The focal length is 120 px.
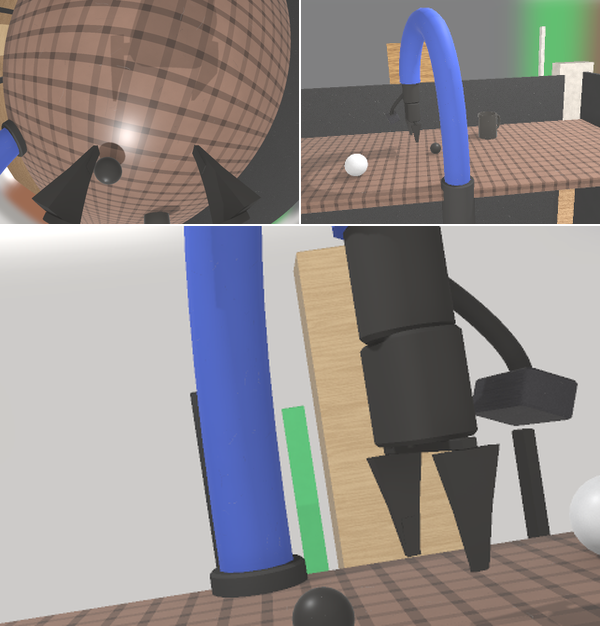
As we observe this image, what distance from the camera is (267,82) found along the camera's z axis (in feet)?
0.402

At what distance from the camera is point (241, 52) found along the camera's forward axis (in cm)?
10.8

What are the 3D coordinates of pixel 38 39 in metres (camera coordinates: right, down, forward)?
(-0.148, -0.099, 0.088)

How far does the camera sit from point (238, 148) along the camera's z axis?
166mm

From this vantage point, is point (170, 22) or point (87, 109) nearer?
point (170, 22)

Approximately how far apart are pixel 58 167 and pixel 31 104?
5.19 inches

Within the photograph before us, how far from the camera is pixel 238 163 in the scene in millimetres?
183

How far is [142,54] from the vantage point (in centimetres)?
11.0

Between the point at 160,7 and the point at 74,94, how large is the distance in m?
0.137

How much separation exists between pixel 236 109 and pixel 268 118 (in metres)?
0.113

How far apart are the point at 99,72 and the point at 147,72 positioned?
5.1cm

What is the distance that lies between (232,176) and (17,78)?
286mm

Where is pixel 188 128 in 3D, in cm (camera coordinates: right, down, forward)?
(5.0, 2.0, 14.3)

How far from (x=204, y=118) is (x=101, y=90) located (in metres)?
0.127

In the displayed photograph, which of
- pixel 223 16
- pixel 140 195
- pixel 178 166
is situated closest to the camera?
pixel 223 16

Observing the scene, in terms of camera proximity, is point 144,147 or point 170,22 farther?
point 144,147

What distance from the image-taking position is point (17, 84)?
104 millimetres

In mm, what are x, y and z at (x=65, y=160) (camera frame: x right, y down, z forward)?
(-148, 85, 159)

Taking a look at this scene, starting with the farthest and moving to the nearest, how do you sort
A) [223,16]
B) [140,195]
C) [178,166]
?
[140,195] → [178,166] → [223,16]

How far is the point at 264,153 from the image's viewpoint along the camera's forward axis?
280mm

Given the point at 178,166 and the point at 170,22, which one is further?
the point at 178,166

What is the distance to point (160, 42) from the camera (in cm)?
10.6

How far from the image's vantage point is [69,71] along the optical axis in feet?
0.361
